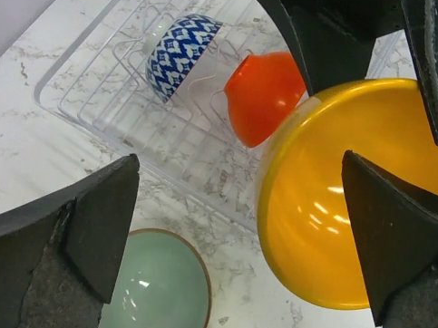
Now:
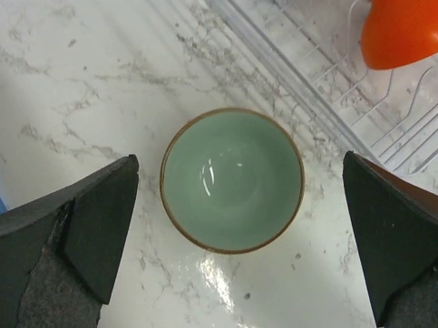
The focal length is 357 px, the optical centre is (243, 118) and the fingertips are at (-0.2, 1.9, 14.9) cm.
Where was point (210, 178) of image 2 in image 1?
[132, 306]
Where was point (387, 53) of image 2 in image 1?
[253, 131]
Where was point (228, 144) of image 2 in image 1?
[138, 267]
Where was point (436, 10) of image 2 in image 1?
[273, 82]
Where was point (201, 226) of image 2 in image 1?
out of view
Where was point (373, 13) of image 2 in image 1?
[230, 99]
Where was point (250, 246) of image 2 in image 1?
out of view
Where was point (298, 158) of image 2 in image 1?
[203, 265]
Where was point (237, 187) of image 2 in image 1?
[156, 305]
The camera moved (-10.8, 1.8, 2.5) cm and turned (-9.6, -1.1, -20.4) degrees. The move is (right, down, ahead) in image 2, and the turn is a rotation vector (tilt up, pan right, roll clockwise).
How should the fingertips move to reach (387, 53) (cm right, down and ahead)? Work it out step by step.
Match in image 1: (253, 131)
Lens distortion: small
With the camera's turn undone = (253, 131) rotated by (9.6, 1.1, 20.4) degrees = (265, 76)
Parallax in x = 265 - 387 = -122 px
Pixels from centre = 265 - 243 = 22 px
Depth = (focal length · move right - pixels from centre · move ahead) / parallax = (357 · (-10.8) - 22 · 2.5) / (-122) = (-3855.6 - 55) / (-122) = -3910.6 / (-122) = 32.1 cm
Right of the camera = (x - centre x) · depth / focal length = (387 - 243) · 32.1 / 357 = 12.9 cm
Down from the camera = (y - centre y) · depth / focal length = (53 - 118) · 32.1 / 357 = -5.8 cm
From the fingertips = (right, down, depth) - fingertips = (12.9, -5.8, 32.1) - (-0.2, 1.9, 14.9) = (13.1, -7.7, 17.2) cm
Between the fingers? no
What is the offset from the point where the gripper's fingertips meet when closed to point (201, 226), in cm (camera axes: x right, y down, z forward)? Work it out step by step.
Match in image 1: out of view, so can't triangulate
Estimated depth ≈ 29.6 cm
Right of the camera = (x - centre x) · depth / focal length = (201 - 243) · 29.6 / 357 = -3.5 cm
Down from the camera = (y - centre y) · depth / focal length = (226 - 118) · 29.6 / 357 = 9.0 cm
From the fingertips = (right, down, depth) - fingertips = (-3.5, 9.0, 29.6) - (-0.2, 1.9, 14.9) = (-3.3, 7.1, 14.7) cm
Between the fingers? no
